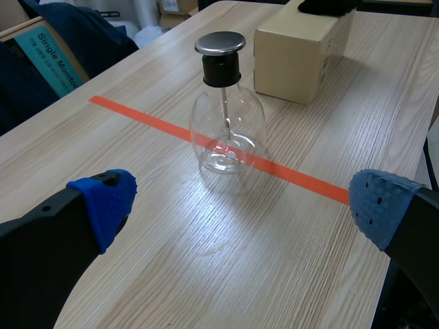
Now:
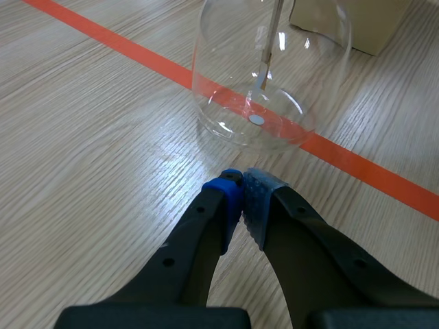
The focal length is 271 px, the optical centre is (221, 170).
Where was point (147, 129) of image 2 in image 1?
[172, 168]
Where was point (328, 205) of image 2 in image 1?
[268, 196]
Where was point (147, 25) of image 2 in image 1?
[167, 107]
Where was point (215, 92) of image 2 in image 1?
[207, 143]
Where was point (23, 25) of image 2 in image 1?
[98, 118]
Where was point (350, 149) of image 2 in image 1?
[284, 165]
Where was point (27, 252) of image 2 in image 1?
[121, 232]
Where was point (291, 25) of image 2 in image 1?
[256, 92]
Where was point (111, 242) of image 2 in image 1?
[159, 224]
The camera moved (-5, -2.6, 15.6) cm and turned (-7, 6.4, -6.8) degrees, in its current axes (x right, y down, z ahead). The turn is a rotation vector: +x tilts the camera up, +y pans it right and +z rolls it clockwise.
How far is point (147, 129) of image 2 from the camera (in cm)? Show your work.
In image 1: (172, 168)
Lens distortion: small
Without the rotation = (172, 168) rotated by (7, -6.4, 6.8) degrees = (142, 126)
Shift in x = 142 - 147 = -5 px, too small to triangulate
Depth by eye: about 19.7 cm
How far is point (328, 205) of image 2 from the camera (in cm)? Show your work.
In image 1: (268, 196)
Lens distortion: small
Without the rotation = (268, 196) rotated by (7, -6.4, 6.8) degrees = (236, 166)
Shift in x = 236 - 328 = -92 px
Pixels from centre = 236 - 221 = 15 px
Depth = (focal length * move right - pixels from centre * move ahead) / shift = (271 * (-5) - 15 * 15.6) / (-92) = (-1355 - 234) / (-92) = -1589 / (-92) = 17.3 cm
